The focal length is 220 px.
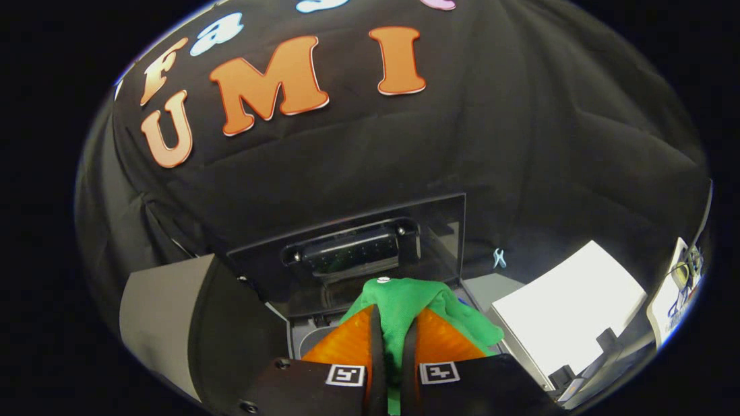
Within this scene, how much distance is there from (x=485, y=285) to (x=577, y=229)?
0.725 m

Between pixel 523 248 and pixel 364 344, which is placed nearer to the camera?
pixel 364 344

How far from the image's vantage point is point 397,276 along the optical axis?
1.202ft

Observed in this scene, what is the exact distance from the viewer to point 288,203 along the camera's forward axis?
32.68 inches

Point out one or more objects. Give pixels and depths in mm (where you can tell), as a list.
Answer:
- green cloth [409,303]
- pale clip [499,258]: 1153 mm
- white flat panel [569,311]

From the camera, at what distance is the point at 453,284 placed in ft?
1.311

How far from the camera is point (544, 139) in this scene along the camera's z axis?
0.660m

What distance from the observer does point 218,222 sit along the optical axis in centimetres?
87.5

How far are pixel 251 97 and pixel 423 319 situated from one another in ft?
2.627

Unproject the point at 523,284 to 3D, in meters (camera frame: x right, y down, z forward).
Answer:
(0.961, 0.551, 1.070)

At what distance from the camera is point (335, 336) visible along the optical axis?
91 mm

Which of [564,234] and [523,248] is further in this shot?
[523,248]

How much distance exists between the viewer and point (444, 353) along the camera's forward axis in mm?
72

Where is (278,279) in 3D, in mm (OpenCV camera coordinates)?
(-158, 133, 331)

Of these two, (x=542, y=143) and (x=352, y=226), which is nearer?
(x=352, y=226)

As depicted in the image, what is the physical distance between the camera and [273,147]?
2.291 feet

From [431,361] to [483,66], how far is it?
37.43 inches

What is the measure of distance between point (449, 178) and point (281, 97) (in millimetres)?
721
